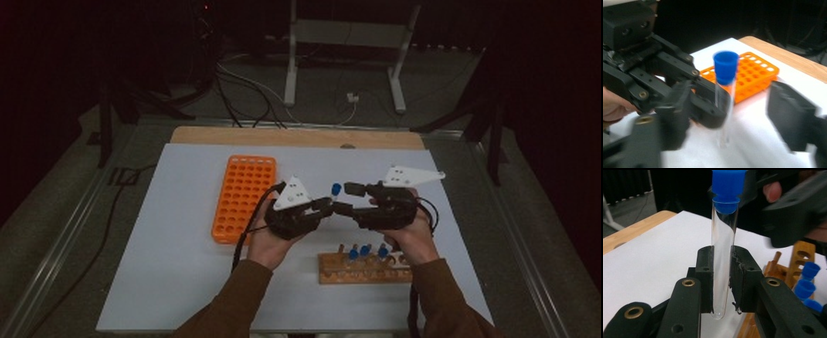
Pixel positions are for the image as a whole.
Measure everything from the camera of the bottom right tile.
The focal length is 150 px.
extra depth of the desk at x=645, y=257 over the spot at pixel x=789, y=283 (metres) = 0.13
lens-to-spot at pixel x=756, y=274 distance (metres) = 0.08
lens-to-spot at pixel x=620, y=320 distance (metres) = 0.05
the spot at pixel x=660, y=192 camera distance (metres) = 1.36
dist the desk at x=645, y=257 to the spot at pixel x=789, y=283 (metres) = 0.30
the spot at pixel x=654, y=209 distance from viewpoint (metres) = 1.97
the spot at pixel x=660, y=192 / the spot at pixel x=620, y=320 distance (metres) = 1.50
